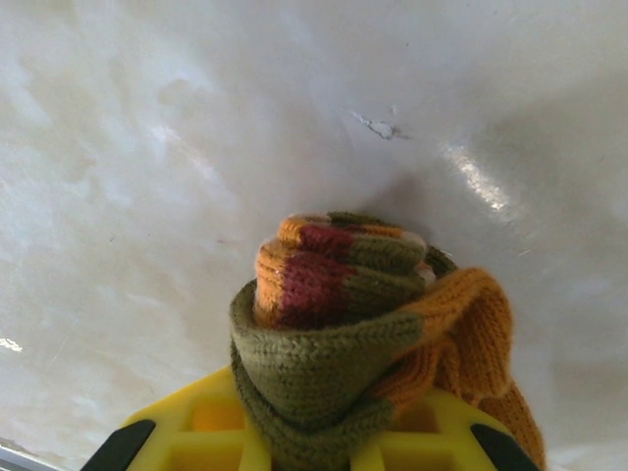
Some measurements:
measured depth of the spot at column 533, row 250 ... 0.094 m
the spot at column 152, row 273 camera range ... 0.100 m
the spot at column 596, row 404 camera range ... 0.125 m
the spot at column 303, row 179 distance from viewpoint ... 0.086 m
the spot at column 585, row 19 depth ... 0.068 m
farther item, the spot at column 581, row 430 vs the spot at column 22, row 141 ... the spot at column 581, row 430
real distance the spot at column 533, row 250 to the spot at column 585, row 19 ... 0.050 m
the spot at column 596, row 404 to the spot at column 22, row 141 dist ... 0.178 m
